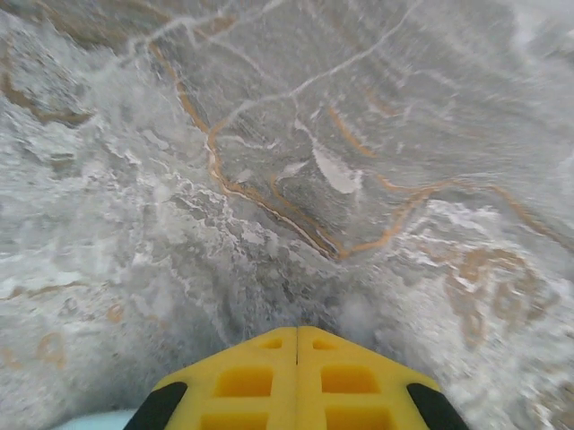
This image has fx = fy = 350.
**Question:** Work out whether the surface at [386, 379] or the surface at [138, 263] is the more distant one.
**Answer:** The surface at [138, 263]

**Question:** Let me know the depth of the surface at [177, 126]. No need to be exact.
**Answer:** 16 cm

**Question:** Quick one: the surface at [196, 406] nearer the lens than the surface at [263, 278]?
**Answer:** Yes

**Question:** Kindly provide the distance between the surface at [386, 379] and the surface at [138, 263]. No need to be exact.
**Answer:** 13 cm

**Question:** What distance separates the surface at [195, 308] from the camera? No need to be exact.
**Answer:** 16 cm

